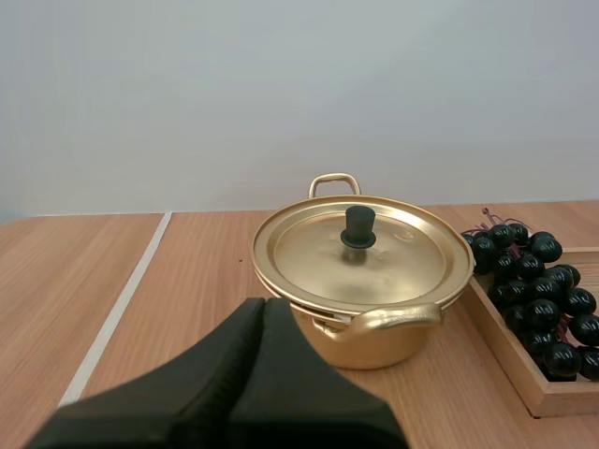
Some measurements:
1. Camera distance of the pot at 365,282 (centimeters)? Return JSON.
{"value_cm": 25}
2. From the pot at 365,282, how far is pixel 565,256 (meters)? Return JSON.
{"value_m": 0.25}
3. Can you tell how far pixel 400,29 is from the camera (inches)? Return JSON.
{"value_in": 15}
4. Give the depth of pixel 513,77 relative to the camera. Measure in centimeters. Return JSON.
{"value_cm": 42}
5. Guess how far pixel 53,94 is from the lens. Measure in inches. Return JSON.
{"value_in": 16}
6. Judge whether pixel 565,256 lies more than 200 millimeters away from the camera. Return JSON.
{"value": true}
